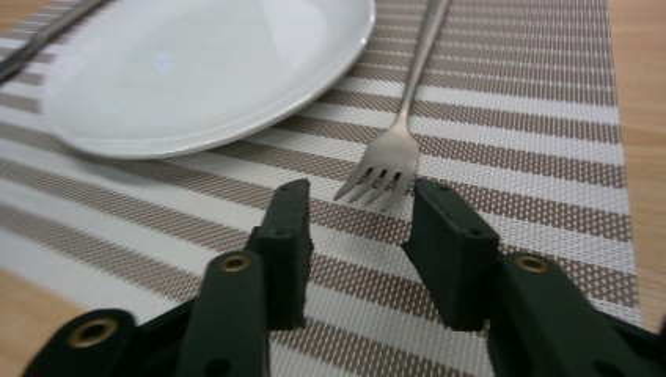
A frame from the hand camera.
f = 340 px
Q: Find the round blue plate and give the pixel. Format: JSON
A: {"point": null}
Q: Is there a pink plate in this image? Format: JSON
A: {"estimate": false}
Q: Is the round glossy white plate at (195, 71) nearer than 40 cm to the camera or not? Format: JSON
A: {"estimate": true}
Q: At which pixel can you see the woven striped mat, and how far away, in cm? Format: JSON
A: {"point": [504, 165], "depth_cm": 13.9}
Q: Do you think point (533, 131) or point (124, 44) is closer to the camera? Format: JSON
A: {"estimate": "point (533, 131)"}
